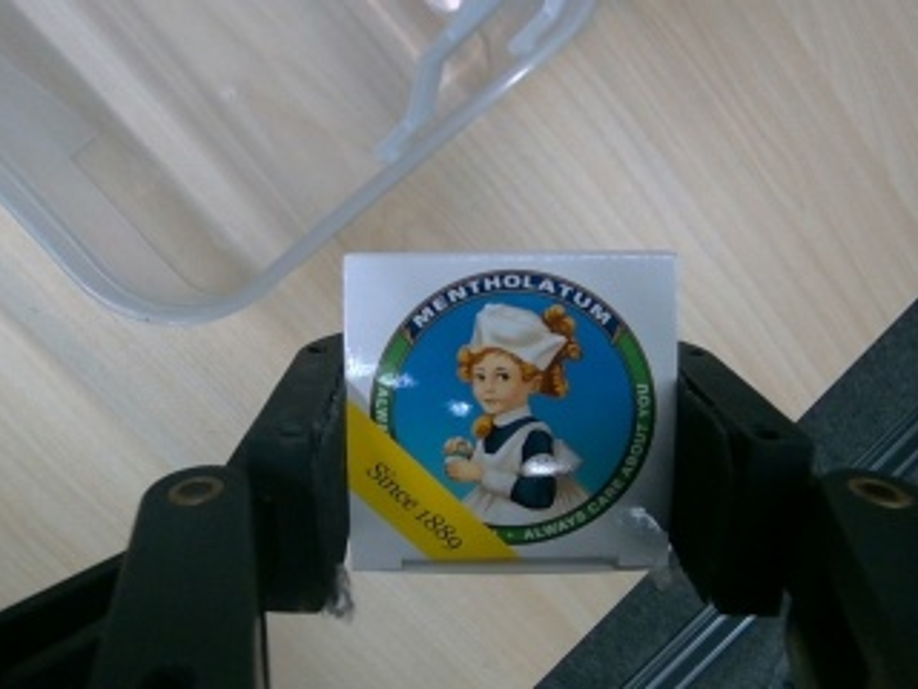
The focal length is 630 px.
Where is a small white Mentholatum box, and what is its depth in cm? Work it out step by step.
Pixel: (512, 345)
Edge pixels: (348, 411), (672, 411)
Span in the image = 672 - 348 = 324 px
Actual span: about 4.5 cm
Depth = focal length * actual span / span in the image = 630 * 4.5 / 324 = 8.8 cm
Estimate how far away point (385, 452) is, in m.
0.086
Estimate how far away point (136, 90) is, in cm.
26.0
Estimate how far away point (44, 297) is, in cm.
25.9
